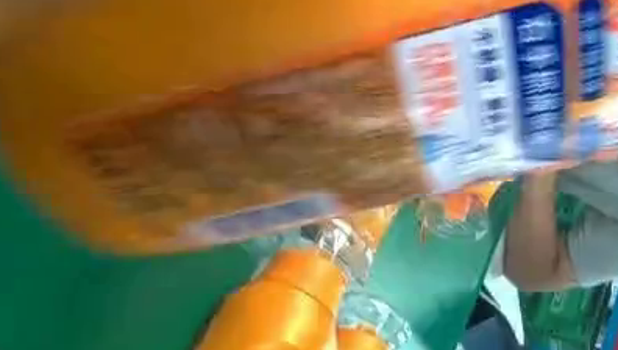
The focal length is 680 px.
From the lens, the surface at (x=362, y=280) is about 60 cm away.
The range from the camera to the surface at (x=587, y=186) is 100 cm.
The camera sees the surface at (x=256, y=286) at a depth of 39 cm.
